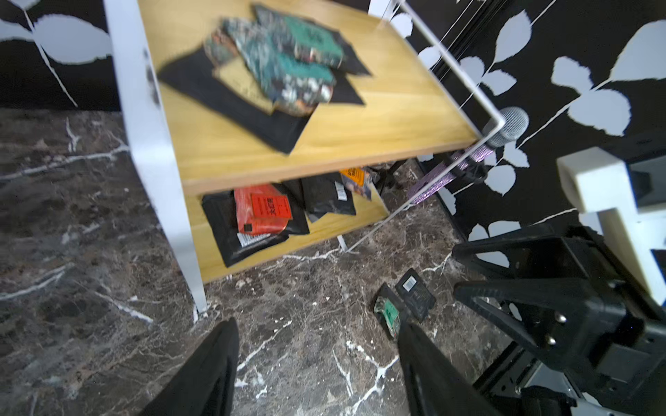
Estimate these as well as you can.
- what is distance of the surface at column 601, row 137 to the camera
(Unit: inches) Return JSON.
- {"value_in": 19.8}
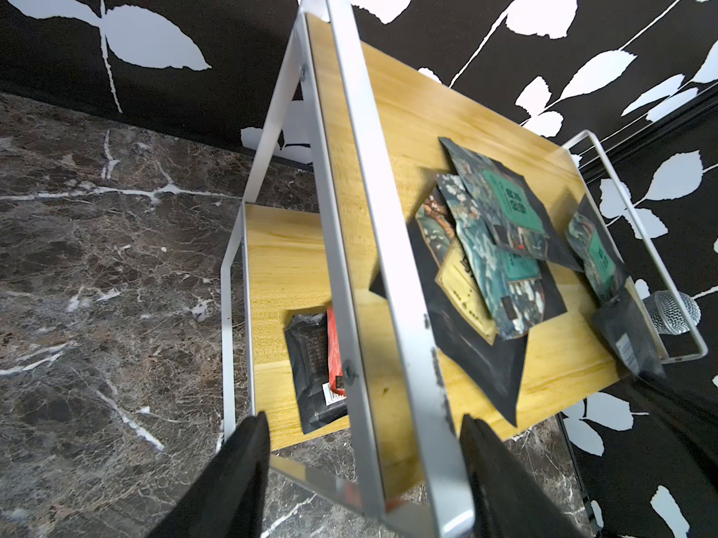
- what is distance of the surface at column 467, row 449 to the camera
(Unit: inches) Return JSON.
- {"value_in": 3.3}
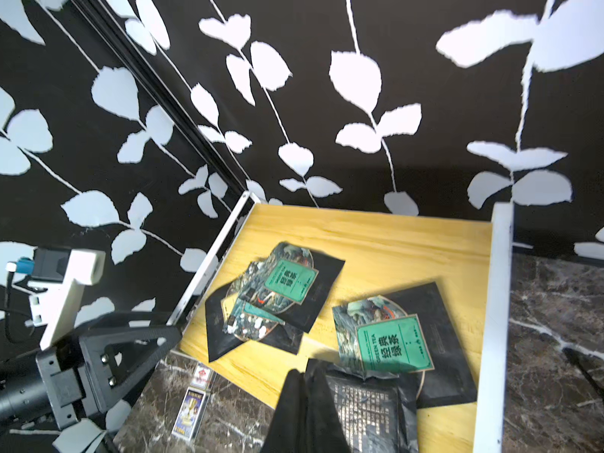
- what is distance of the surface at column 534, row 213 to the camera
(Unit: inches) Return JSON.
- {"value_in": 18.0}
